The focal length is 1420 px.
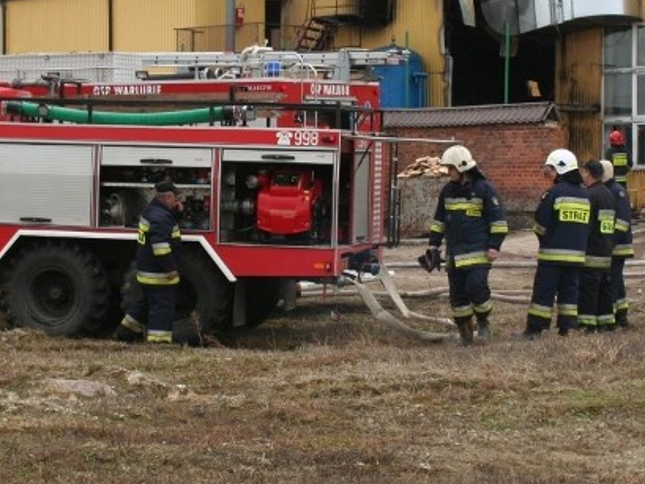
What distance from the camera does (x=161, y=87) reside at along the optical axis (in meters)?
15.2

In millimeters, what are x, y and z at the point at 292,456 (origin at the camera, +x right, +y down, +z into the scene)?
(-158, 1129, 7579)

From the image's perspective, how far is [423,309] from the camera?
1607 cm

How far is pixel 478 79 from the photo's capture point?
38.0 meters

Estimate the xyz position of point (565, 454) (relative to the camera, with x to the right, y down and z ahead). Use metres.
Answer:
(1.30, 1.14, 7.68)

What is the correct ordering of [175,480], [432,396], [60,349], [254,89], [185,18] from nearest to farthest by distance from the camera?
1. [175,480]
2. [432,396]
3. [60,349]
4. [254,89]
5. [185,18]

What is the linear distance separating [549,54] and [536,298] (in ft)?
83.6

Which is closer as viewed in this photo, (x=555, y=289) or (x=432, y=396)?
(x=432, y=396)

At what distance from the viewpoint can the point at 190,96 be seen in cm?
1458

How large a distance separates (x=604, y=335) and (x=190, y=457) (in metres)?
5.78

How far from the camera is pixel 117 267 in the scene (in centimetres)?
1359

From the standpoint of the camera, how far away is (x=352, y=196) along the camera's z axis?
1342 centimetres

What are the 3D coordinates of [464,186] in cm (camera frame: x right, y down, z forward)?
(128, -50, 1277)

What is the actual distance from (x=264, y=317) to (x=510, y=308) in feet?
10.7

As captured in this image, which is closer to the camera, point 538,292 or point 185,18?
point 538,292

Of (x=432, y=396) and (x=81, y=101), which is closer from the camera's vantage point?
(x=432, y=396)

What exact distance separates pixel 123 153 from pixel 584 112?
22092 millimetres

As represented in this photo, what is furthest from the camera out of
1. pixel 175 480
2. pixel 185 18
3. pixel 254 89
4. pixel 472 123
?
pixel 185 18

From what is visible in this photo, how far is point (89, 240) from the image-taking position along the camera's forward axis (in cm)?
1330

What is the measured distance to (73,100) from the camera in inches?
544

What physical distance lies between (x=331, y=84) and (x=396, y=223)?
5.39ft

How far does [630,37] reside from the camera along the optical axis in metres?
33.0

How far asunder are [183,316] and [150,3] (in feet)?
92.7
